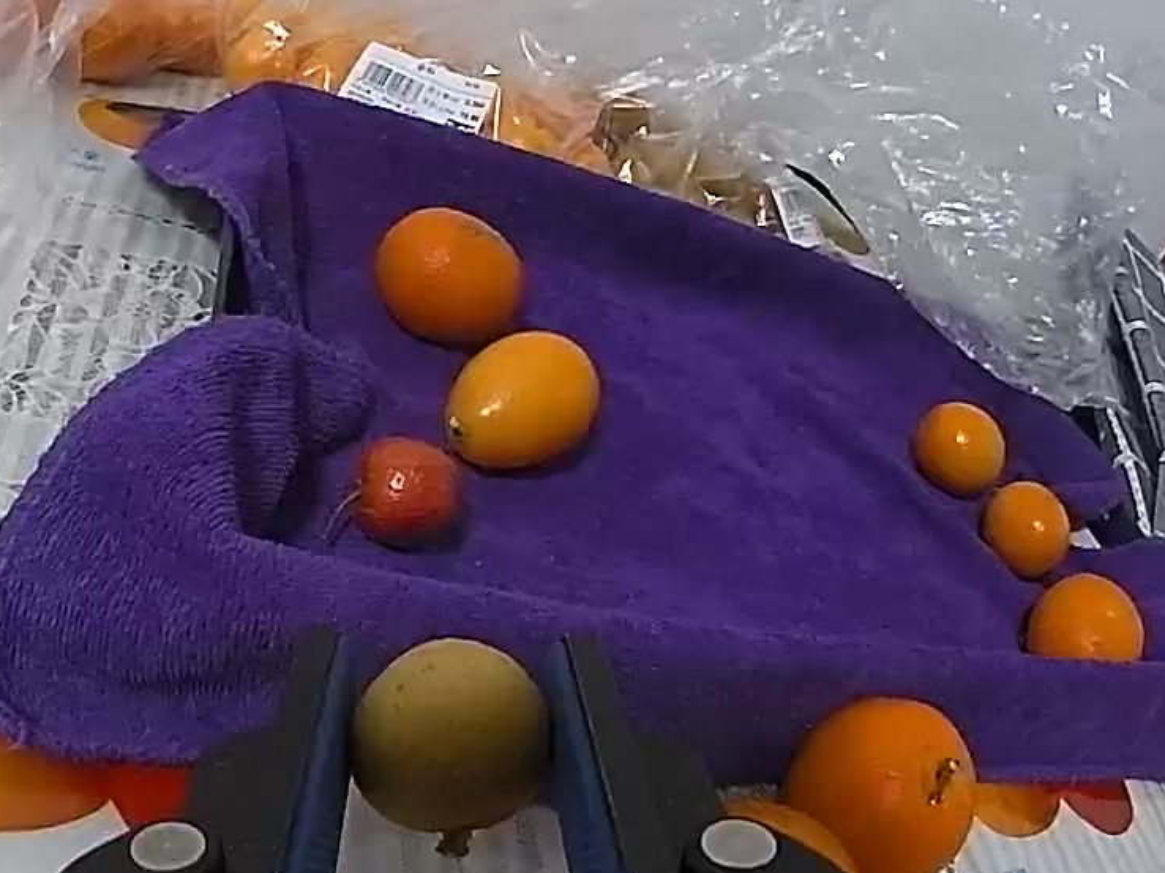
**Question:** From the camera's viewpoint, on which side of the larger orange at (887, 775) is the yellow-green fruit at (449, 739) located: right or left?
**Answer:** left

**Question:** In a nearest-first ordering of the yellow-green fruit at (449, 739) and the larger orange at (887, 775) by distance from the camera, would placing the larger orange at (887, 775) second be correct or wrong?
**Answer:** correct

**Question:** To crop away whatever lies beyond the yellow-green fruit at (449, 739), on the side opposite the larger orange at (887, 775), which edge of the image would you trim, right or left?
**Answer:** left

